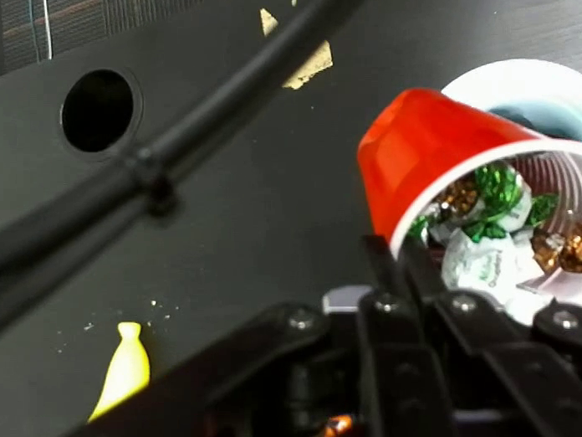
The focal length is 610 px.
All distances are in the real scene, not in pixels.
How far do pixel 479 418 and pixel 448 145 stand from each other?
95 millimetres

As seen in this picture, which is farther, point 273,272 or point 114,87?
point 114,87

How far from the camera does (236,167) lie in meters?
0.470

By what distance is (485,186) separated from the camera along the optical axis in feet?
0.656

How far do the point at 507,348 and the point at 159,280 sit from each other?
0.401 meters

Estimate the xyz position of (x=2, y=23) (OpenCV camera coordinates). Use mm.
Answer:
(-736, -498, 1539)

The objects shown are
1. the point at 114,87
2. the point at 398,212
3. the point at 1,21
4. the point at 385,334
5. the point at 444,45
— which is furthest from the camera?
the point at 1,21

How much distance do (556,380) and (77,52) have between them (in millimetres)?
520

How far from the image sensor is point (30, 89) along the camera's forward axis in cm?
54.5

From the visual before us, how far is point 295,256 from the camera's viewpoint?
447 millimetres

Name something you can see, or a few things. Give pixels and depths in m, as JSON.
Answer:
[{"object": "red cup", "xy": [430, 145], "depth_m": 0.182}]

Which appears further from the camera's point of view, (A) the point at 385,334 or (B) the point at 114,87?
(B) the point at 114,87

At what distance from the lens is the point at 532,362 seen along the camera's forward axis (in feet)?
0.334

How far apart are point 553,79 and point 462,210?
0.128m

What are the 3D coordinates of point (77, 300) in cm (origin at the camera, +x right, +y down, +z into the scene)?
(-17.6, 6.8, 50.3)

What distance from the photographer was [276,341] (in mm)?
114

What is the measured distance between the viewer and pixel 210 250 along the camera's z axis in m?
0.469

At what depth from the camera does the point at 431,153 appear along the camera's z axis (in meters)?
0.178
